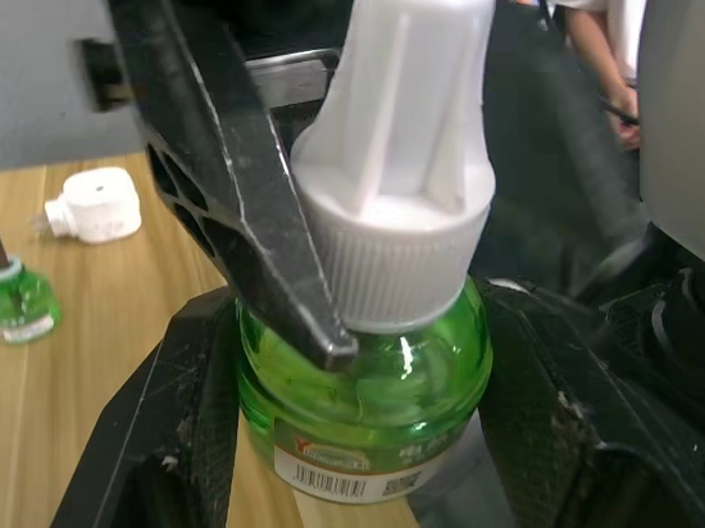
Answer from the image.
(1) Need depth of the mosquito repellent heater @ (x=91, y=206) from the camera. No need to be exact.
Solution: It's about 37 cm away.
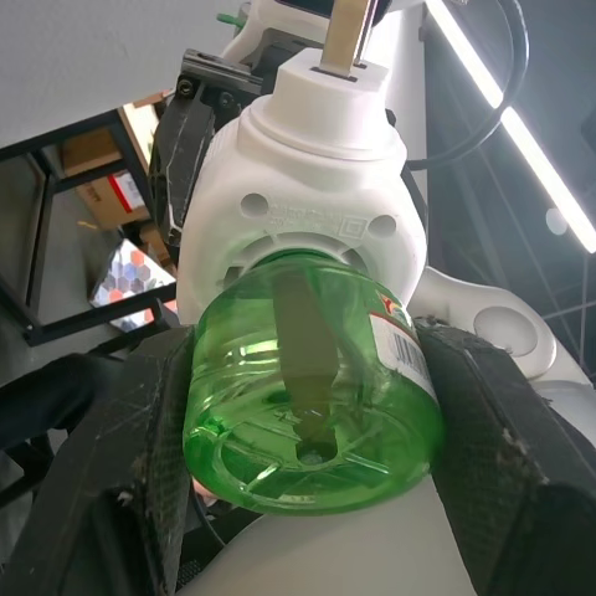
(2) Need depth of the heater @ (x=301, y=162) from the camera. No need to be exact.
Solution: It's about 9 cm away.
